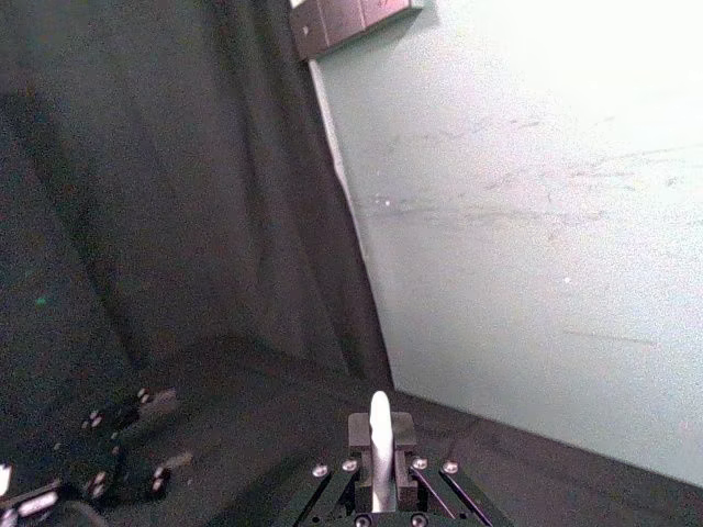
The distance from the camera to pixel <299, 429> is 51.1 cm.
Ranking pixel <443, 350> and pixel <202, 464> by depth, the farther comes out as pixel <443, 350>.
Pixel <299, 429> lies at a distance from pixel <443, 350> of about 44.9 cm.
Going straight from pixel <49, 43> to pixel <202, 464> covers 65.2 cm.
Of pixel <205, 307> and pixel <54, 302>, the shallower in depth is pixel <54, 302>.
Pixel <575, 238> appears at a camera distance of 62.7 cm.
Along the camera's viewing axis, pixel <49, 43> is 64.9 cm out.
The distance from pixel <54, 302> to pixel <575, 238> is 82.1 cm.
